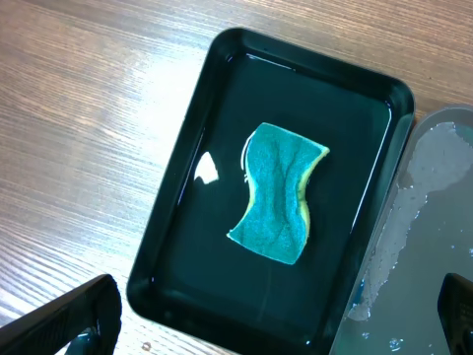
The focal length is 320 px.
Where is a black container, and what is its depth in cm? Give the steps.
Location: (192, 217)
Edge pixels: (167, 164), (370, 234)
Span in pixels = √((370 − 167)² + (234 − 164)²) = 215 px
True span ≈ 19.7 cm
Distance = focal length × true span / span in pixels = 320 × 19.7 / 215 = 29.3 cm
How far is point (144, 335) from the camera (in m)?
0.318
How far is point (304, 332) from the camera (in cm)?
30.8
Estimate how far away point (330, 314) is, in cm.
30.1
